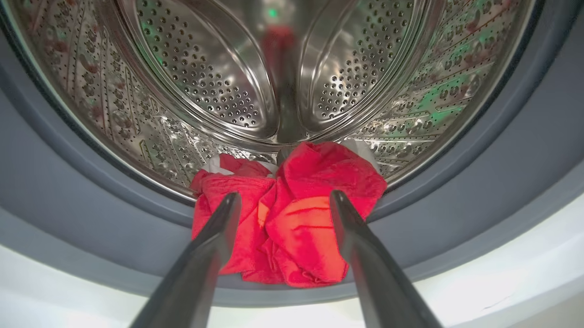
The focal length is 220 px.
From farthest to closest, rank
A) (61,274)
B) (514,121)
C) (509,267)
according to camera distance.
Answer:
(509,267) → (61,274) → (514,121)

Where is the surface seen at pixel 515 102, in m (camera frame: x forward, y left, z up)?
(0.108, -0.114, 0.038)

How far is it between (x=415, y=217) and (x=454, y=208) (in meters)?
0.03

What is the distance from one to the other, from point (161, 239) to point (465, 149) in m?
0.22

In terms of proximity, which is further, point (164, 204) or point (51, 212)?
point (164, 204)

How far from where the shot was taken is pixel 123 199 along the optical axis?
173mm

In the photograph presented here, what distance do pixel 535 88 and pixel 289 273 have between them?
0.17 metres

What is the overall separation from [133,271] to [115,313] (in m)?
0.07

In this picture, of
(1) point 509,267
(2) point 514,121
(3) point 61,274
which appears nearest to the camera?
(2) point 514,121

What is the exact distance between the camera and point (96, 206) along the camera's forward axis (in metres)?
0.15

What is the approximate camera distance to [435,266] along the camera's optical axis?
0.14m

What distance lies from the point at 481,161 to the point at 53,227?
256 millimetres

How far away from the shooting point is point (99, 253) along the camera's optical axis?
139mm

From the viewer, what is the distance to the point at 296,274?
0.15 m

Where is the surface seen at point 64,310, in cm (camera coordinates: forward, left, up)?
(16.4, 18.0, -10.7)

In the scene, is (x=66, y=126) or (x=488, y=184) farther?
(x=66, y=126)

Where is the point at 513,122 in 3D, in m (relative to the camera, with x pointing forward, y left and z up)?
(0.113, -0.117, 0.028)

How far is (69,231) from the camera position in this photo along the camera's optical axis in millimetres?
132

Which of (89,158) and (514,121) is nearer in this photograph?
(514,121)

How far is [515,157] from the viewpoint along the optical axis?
0.363 feet

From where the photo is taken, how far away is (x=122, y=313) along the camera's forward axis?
178mm

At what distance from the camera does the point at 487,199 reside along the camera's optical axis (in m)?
0.12

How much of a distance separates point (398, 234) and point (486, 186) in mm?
61
